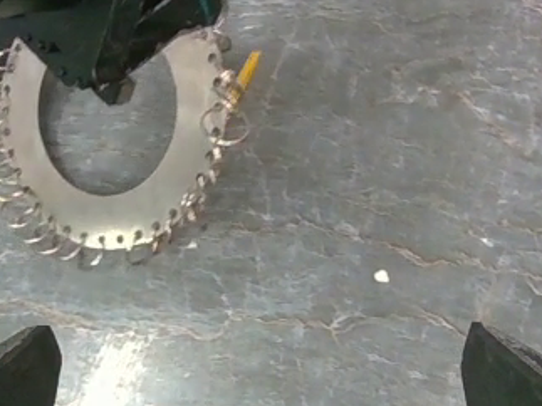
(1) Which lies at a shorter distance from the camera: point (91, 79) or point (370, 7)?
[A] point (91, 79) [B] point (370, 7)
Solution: [A]
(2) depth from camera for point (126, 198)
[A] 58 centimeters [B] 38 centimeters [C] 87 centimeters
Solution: [B]
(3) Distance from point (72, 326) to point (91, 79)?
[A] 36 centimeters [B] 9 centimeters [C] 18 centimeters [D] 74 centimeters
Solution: [C]
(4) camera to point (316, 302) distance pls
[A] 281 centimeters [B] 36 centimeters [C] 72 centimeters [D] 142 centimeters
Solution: [B]
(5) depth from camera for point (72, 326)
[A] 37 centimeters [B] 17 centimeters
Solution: [A]
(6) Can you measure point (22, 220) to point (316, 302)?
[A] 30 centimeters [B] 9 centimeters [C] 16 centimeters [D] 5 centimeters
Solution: [C]
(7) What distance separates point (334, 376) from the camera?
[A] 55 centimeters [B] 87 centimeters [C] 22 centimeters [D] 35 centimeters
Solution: [D]
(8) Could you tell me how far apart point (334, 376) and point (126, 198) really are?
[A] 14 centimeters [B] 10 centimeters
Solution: [A]
